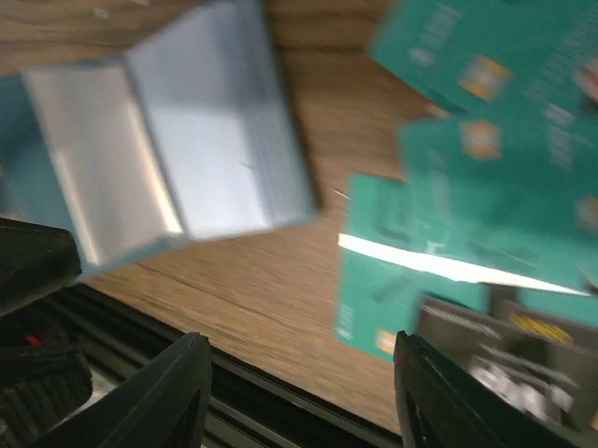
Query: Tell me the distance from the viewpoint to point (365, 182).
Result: 15.0 cm
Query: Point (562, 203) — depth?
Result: 11.7 cm
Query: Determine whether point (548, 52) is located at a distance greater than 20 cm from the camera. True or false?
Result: false
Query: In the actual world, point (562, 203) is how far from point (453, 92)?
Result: 5.0 cm
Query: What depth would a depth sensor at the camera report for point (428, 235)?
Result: 14.3 cm
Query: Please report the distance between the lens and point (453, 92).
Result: 12.3 cm
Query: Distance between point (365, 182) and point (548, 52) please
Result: 7.2 cm
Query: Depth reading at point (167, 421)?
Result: 7.3 cm
